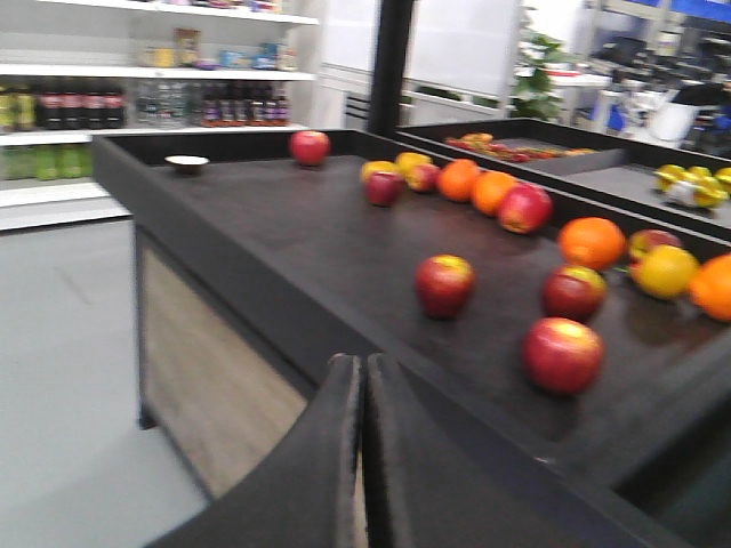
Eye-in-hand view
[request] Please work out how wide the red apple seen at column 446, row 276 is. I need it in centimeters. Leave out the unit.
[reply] 7.2
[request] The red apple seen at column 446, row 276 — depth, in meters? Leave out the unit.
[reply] 0.708
